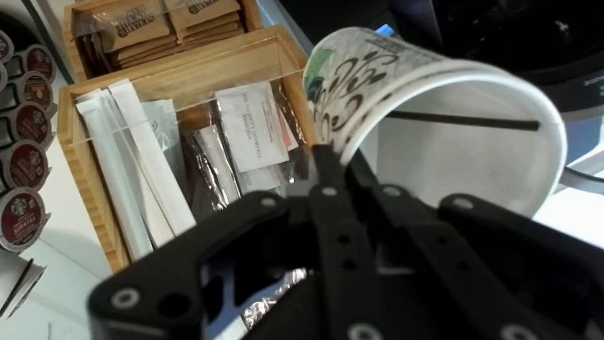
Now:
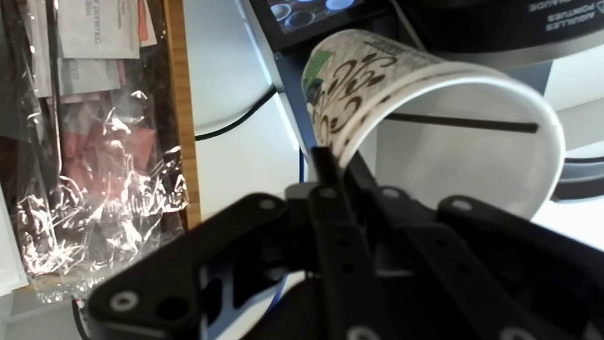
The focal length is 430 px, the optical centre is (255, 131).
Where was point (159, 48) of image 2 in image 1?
[301, 149]
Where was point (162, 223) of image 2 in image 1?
hidden
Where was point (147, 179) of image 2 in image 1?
hidden
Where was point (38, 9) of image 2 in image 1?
[213, 140]
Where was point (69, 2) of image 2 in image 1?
[235, 133]
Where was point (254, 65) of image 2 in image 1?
hidden
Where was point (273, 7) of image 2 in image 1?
hidden
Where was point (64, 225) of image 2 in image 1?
hidden
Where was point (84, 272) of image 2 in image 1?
hidden
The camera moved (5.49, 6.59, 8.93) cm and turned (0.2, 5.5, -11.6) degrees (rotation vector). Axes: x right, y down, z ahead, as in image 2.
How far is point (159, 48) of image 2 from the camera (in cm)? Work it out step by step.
In image 1: (301, 149)
Lens distortion: small
Corrected for the turn = (301, 149) rotated by (-0.2, -5.5, 11.6) degrees = (255, 155)
Shift in y = 155 - 48 = 107 px
Pixels from centre = 155 - 131 = 24 px
Depth = (focal length * move down - pixels from centre * move ahead) / shift = (430 * 6.59 - 24 * 8.93) / 107 = (2833.7 - 214.32) / 107 = 2619.38 / 107 = 24.5 cm
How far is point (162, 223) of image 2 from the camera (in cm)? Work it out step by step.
In image 1: hidden, so can't triangulate
Estimated depth ~ 22.7 cm
